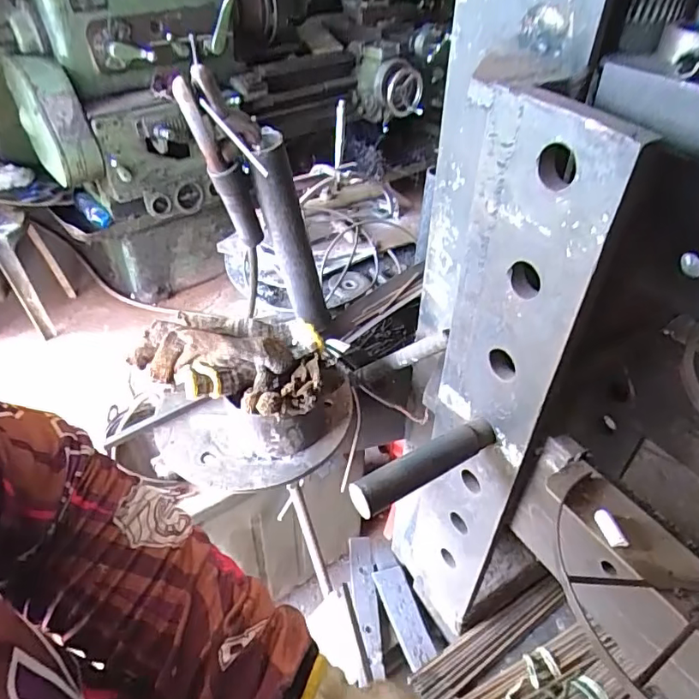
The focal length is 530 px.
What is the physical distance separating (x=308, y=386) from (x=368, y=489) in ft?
0.438

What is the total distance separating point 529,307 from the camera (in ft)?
1.433

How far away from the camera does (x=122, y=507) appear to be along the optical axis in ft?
1.005

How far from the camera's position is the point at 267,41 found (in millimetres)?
1950

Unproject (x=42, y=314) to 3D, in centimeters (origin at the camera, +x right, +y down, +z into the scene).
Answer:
(-118.5, -13.4, 204.2)

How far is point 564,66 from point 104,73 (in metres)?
1.842

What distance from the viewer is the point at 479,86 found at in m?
0.399

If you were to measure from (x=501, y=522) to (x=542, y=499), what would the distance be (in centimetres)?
10.1

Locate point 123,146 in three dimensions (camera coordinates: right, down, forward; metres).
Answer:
(-0.787, -0.709, 1.844)

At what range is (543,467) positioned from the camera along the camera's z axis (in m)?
0.514

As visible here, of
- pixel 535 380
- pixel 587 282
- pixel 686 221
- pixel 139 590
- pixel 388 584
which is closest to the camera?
pixel 139 590

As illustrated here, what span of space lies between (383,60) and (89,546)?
2663 mm

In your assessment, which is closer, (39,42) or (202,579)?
(202,579)

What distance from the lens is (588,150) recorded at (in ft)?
1.124

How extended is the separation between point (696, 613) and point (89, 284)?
240.1 centimetres

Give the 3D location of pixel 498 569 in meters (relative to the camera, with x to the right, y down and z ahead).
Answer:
(0.256, 0.376, 0.906)

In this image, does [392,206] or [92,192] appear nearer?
[392,206]

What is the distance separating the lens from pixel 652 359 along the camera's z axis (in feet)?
2.176

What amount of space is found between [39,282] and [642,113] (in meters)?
2.197

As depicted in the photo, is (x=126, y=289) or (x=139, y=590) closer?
(x=139, y=590)

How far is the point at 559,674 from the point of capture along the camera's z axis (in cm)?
82.1

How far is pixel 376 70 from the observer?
2392mm

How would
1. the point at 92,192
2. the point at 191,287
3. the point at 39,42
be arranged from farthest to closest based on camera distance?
the point at 191,287 > the point at 92,192 > the point at 39,42
